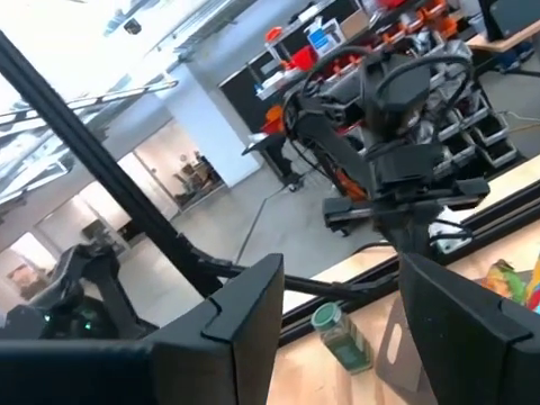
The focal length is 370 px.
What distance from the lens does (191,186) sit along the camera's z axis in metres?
5.646

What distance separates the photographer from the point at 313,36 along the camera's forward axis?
2.083m

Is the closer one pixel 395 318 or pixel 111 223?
pixel 395 318

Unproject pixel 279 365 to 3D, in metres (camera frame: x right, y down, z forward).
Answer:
(0.019, 0.305, 0.679)

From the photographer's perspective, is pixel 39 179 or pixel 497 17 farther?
pixel 39 179

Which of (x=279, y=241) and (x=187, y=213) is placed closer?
(x=279, y=241)

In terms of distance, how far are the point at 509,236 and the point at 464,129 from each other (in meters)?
1.699

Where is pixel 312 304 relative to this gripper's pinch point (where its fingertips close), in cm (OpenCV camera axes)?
(6.5, 18.5, 61.7)

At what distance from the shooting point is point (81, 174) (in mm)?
5053

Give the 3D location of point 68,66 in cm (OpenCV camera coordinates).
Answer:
(-223.8, -151.3, 427.4)

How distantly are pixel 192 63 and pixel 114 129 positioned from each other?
148.2 cm

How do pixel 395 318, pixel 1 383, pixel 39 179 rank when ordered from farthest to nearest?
pixel 39 179, pixel 395 318, pixel 1 383

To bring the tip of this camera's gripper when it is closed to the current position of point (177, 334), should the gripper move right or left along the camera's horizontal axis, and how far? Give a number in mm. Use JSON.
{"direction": "left", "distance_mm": 36}

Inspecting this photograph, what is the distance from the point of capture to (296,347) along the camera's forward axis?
2.256 feet

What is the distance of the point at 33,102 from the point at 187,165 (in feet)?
16.718

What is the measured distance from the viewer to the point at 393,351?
0.443m

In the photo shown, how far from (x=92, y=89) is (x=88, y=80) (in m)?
0.218

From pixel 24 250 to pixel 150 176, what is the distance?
183.3 centimetres

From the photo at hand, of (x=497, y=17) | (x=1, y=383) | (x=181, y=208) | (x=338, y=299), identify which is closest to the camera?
(x=1, y=383)

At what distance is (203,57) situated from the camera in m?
5.274

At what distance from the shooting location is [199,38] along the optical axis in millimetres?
5187

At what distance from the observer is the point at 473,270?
549 mm

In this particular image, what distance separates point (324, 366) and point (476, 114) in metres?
1.903

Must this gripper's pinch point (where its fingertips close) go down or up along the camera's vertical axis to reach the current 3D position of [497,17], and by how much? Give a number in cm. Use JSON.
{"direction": "up", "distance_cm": 97.7}

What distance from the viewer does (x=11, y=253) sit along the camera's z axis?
16.393 ft

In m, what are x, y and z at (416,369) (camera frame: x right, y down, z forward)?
(0.188, 0.214, 0.445)

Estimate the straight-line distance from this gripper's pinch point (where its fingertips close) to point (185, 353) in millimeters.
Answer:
72
